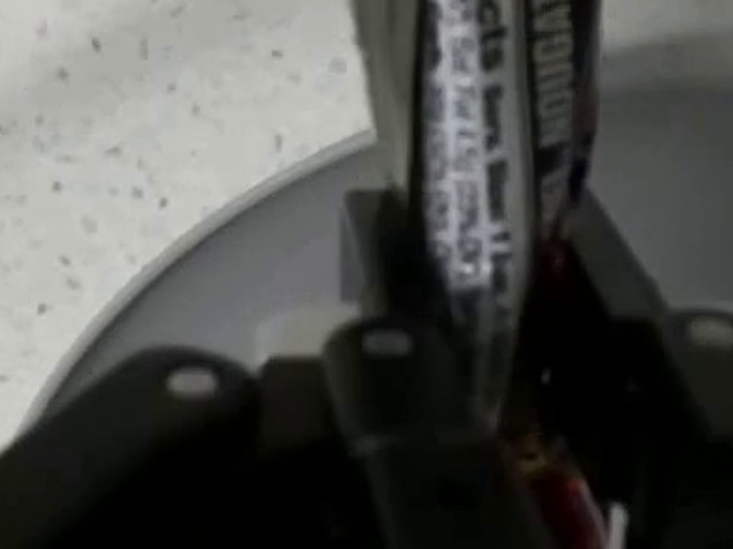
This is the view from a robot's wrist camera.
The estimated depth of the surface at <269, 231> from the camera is 257 millimetres.
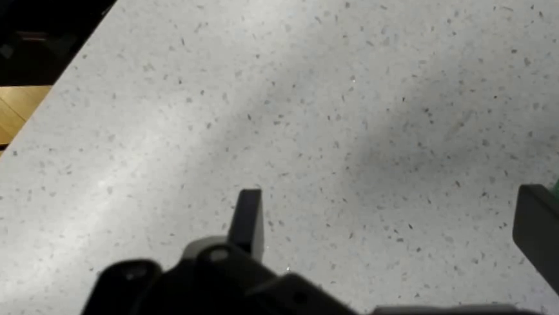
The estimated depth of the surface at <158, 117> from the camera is 233 millimetres.
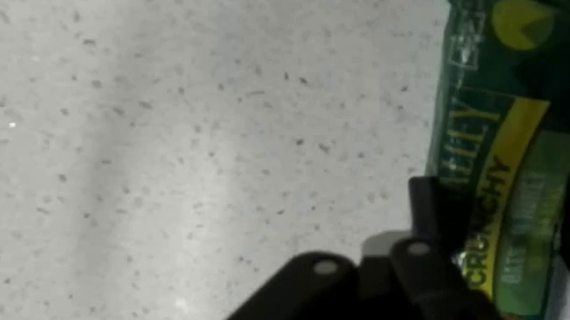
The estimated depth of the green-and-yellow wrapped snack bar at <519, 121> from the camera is 140 millimetres.
